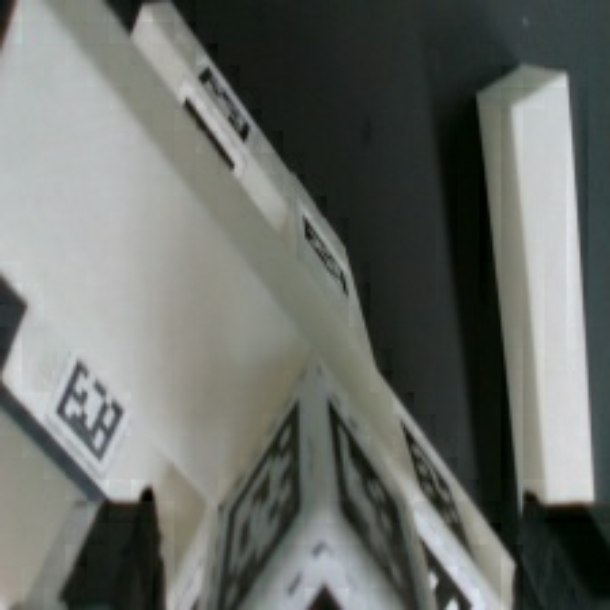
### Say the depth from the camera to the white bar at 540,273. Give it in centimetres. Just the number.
16.4

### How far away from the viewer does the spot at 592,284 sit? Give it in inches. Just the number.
7.9

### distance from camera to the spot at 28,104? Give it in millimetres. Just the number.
77

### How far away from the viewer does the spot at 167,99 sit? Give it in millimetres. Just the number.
98

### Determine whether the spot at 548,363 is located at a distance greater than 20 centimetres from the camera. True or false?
false

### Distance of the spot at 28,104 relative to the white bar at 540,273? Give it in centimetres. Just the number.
16.4

